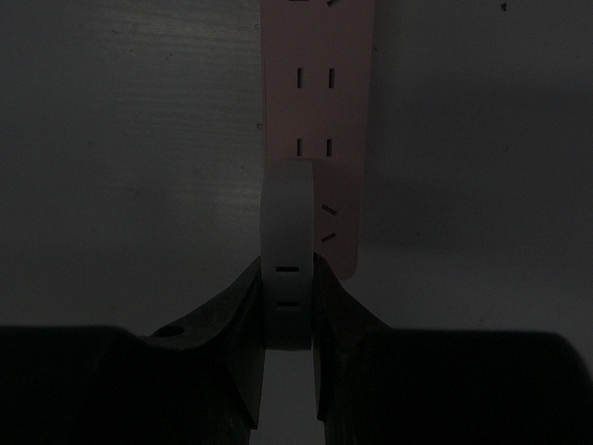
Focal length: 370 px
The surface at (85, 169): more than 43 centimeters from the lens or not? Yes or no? no
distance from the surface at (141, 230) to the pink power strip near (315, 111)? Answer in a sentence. The actual distance between the surface at (141, 230) and the pink power strip near (315, 111) is close to 11.9 centimeters.
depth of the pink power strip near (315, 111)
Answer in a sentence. The z-distance from the camera to the pink power strip near (315, 111) is 15.2 centimeters.
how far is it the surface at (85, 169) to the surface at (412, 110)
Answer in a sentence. The 3D distance between the surface at (85, 169) and the surface at (412, 110) comes to 17.1 centimeters.
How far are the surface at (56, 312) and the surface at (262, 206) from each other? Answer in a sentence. A straight line from the surface at (56, 312) to the surface at (262, 206) would be 18.8 centimeters long.
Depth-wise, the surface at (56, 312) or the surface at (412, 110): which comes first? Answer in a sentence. The nearer to the camera, of the surface at (56, 312) and the surface at (412, 110), is the surface at (412, 110).
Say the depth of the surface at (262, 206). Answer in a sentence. From the lens, the surface at (262, 206) is about 11.3 centimeters away.
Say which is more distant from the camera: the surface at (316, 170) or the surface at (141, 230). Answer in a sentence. As for the surface at (316, 170) and the surface at (141, 230), the farther away is the surface at (141, 230).
